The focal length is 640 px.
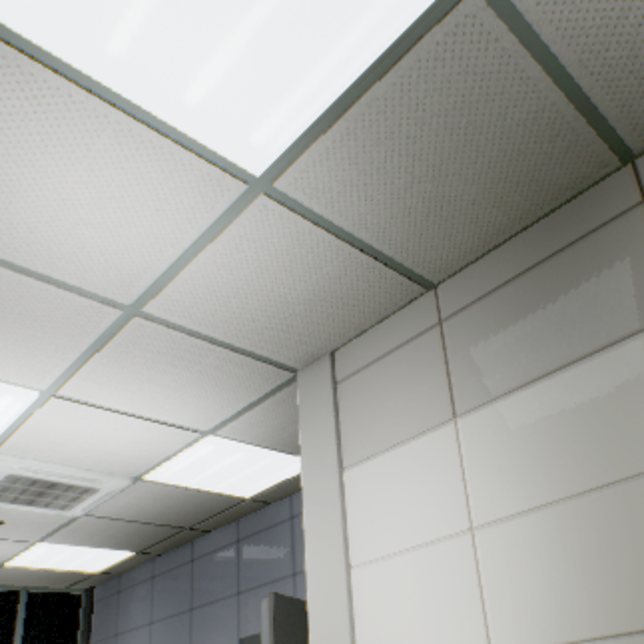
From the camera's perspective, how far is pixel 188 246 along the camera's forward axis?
280 cm

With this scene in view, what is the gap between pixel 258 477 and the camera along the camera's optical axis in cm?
505

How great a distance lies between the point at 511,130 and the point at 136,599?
657 cm

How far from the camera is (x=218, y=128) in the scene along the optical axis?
2.33 meters

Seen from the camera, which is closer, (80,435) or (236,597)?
(80,435)

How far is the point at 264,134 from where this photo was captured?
235 cm

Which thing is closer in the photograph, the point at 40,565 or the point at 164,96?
the point at 164,96

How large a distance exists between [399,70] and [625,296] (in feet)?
3.60

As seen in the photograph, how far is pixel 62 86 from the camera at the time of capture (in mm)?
2206

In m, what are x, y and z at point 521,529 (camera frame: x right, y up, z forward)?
(0.76, -0.79, 2.25)

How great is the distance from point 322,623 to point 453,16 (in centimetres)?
247

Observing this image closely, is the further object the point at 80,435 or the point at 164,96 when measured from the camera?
the point at 80,435

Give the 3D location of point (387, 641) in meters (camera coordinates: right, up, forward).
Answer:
(0.28, -1.38, 2.55)

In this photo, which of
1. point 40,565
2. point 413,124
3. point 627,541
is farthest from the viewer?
point 40,565

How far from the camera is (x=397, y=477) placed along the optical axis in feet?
9.35

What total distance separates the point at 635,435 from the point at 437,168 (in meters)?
1.21

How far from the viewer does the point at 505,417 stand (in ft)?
8.22

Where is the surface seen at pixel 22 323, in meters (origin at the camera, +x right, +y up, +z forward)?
(-1.36, -0.05, 3.21)

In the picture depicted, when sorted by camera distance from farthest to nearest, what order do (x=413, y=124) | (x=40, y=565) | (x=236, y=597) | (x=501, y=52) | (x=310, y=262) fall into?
(x=40, y=565) → (x=236, y=597) → (x=310, y=262) → (x=413, y=124) → (x=501, y=52)

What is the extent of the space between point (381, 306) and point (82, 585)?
654cm

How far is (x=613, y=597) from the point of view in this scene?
6.21 ft

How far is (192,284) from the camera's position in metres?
3.00

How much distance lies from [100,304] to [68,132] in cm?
94
